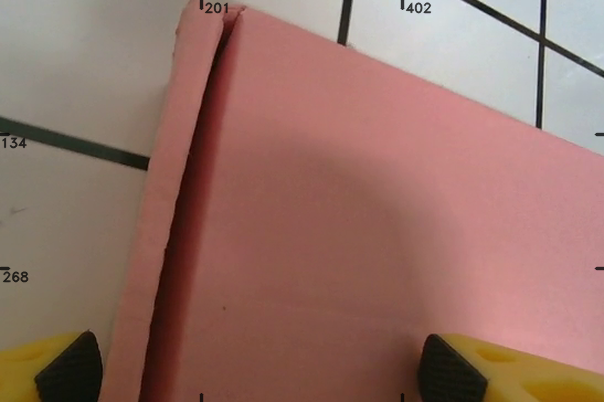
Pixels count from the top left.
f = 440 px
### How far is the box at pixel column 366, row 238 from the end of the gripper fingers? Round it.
Around 3 centimeters

